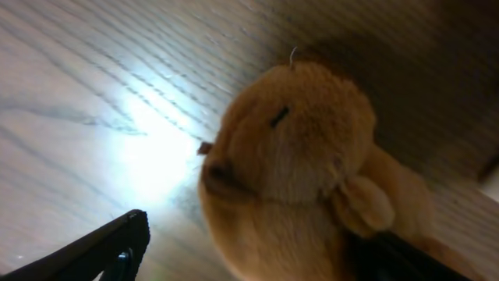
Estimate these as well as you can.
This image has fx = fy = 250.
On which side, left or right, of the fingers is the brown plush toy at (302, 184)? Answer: right
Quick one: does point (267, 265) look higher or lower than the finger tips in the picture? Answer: lower
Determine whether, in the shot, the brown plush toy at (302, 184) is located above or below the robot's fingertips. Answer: above
